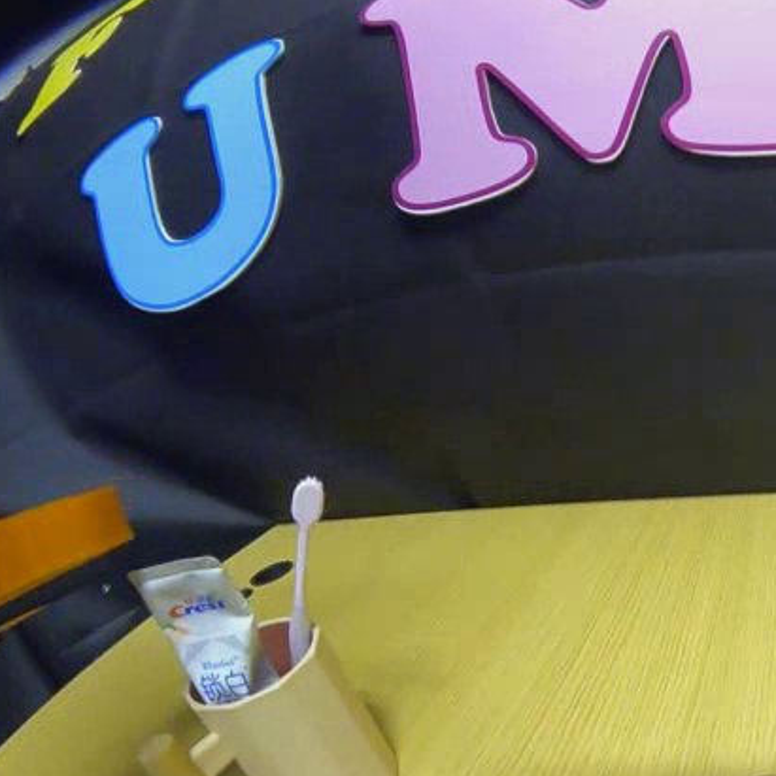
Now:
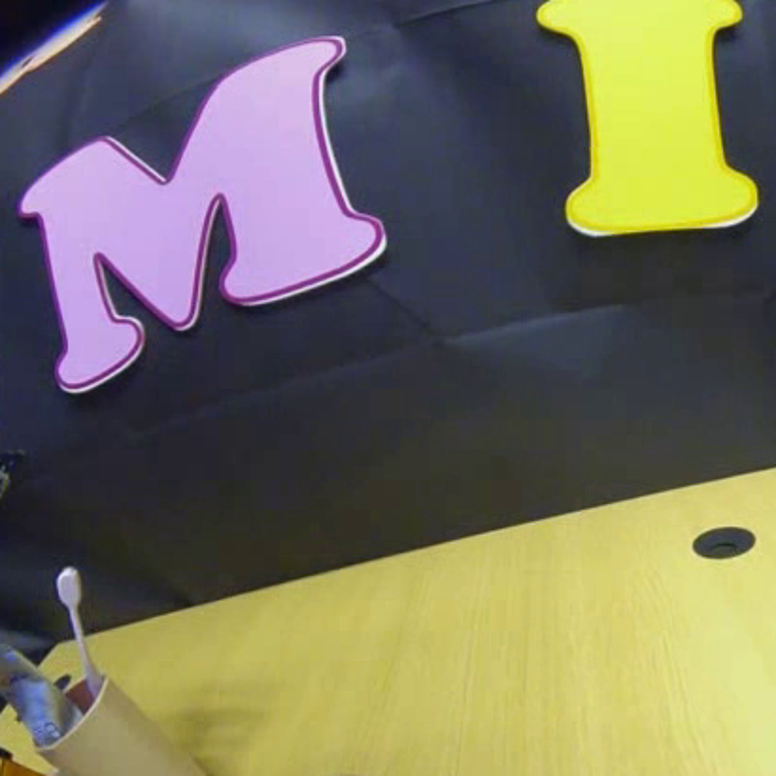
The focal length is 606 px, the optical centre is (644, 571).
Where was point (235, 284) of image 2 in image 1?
[681, 126]
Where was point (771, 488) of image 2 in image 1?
out of view
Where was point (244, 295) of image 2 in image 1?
[692, 140]
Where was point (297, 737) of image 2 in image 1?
[693, 701]
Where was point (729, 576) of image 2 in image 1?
out of view
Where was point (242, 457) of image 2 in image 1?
[628, 335]
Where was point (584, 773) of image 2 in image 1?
out of view
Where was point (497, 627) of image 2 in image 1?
out of view
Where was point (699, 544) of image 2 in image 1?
out of view
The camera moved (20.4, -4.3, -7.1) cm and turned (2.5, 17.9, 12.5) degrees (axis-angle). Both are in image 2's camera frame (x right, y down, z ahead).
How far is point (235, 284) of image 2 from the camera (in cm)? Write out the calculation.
Match in image 1: (681, 126)
Lens distortion: too large to triangulate
Depth ≈ 38.0 cm
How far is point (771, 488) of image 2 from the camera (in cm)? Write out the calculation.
Match in image 1: out of view, so can't triangulate
Depth ≈ 59.8 cm
